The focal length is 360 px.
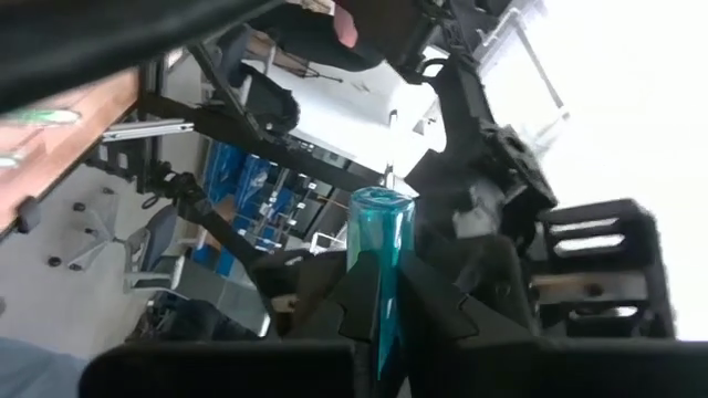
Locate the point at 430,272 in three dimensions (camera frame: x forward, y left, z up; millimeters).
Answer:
(88, -18, -17)

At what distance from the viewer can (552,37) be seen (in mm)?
3523

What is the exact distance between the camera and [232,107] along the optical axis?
2.169 feet

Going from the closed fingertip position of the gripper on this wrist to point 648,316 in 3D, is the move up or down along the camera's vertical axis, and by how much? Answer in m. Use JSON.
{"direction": "down", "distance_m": 0.022}

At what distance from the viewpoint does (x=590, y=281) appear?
0.466 feet

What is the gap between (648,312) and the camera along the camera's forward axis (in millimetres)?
128

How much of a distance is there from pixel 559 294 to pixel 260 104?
284.1cm

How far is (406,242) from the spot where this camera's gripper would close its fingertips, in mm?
11

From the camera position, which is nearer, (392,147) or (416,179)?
(416,179)

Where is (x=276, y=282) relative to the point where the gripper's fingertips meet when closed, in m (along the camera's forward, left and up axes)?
(0.099, 0.057, -0.027)

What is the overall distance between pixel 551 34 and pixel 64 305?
487.6 centimetres

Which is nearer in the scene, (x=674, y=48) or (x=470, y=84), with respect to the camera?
(x=470, y=84)

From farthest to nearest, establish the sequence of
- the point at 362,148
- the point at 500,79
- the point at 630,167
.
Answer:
the point at 362,148 → the point at 500,79 → the point at 630,167

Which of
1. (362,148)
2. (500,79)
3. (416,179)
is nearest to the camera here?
(416,179)

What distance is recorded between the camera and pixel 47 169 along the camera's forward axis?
0.485m

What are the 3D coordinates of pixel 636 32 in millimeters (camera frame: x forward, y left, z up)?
(2618, -2071, 1256)

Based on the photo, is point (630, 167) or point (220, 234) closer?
point (220, 234)

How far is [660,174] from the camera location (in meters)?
2.113

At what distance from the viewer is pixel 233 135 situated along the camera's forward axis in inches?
28.09

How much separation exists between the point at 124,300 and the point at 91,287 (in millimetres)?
965

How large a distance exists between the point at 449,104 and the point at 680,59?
285.2 cm

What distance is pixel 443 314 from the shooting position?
0.067m

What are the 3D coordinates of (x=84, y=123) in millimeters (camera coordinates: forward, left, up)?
(529, 405, 118)

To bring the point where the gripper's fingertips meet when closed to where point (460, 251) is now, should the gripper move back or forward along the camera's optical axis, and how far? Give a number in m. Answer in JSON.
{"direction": "forward", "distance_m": 0.025}

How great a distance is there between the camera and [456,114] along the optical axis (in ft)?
1.057

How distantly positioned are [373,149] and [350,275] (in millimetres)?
4868

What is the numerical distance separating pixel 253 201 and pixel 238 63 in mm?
2172
